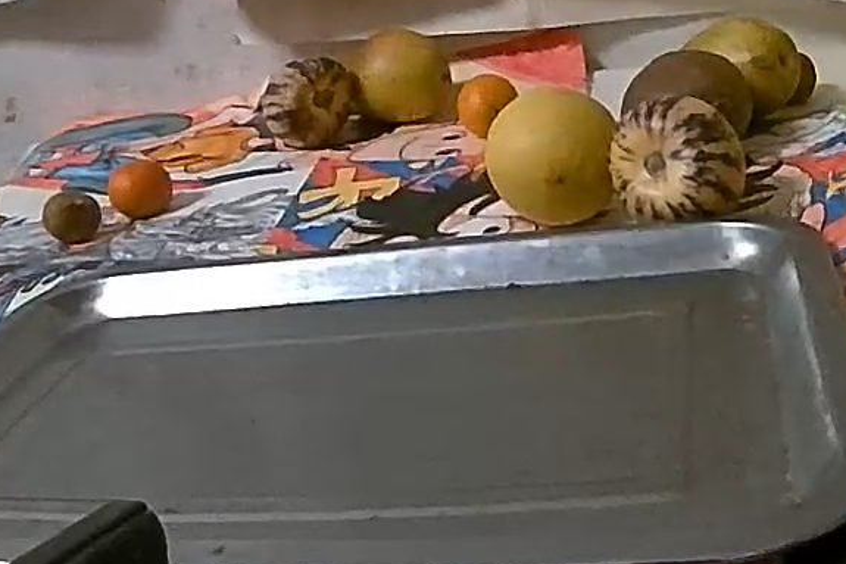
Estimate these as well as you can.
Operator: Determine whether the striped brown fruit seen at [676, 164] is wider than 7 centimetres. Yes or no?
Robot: No
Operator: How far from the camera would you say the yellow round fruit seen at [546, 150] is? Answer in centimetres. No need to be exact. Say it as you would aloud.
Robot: Forty-two centimetres
